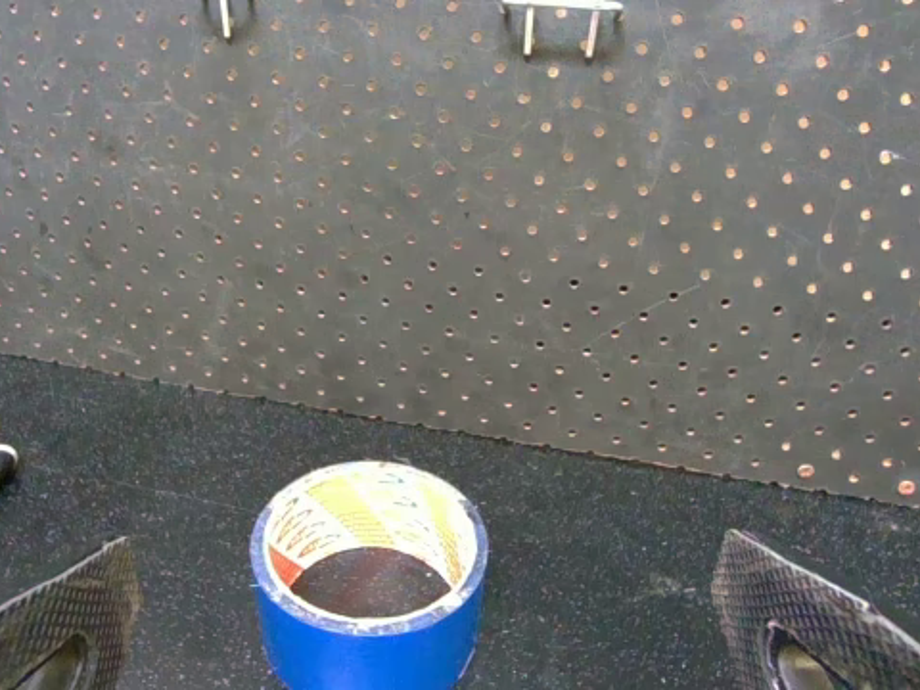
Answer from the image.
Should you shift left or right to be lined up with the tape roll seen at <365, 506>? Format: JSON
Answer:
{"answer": "left"}
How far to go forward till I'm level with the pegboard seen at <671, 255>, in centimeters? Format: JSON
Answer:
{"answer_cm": 23.1}
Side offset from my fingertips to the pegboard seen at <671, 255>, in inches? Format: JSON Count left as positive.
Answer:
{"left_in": -4.7}
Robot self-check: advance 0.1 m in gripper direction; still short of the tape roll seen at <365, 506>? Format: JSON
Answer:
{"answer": true}
